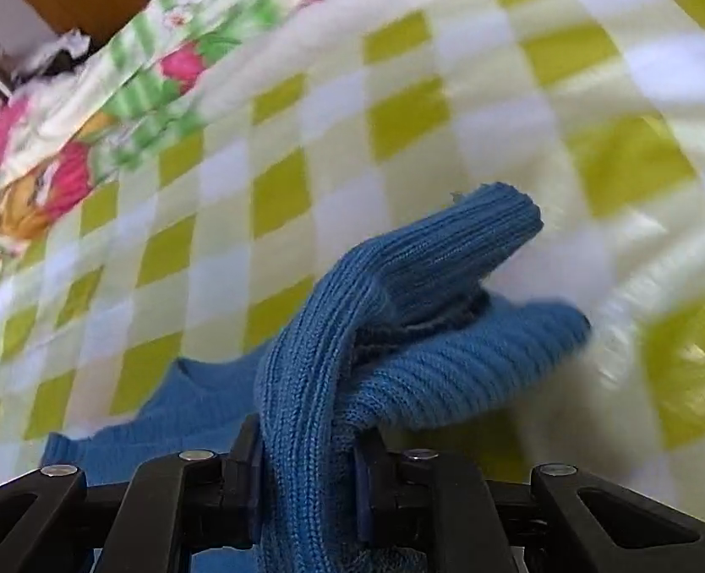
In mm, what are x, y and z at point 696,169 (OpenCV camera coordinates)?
(161, -53, 259)

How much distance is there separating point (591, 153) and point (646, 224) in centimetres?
5.5

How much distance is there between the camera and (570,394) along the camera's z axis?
0.241 meters

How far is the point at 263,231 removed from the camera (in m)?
0.439

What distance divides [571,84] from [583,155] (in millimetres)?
63

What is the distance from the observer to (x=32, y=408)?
0.471 metres

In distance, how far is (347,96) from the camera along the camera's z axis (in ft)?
1.470

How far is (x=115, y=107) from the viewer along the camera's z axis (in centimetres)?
79.7

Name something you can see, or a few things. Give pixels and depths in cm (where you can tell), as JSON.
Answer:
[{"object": "blue knit", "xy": [374, 325]}, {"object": "sheet", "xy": [476, 114], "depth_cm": 36.4}]

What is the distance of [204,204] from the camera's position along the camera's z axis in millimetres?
497

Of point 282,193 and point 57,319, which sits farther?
point 57,319

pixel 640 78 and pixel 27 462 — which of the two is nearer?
pixel 640 78

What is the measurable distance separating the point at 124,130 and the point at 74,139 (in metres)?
0.163

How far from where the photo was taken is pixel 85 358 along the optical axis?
471 mm

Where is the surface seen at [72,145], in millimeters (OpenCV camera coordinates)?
(-352, -178, 727)

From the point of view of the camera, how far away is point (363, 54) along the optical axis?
1.554ft

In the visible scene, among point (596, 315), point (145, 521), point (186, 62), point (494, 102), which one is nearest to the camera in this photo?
point (145, 521)

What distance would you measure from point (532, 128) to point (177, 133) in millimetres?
370
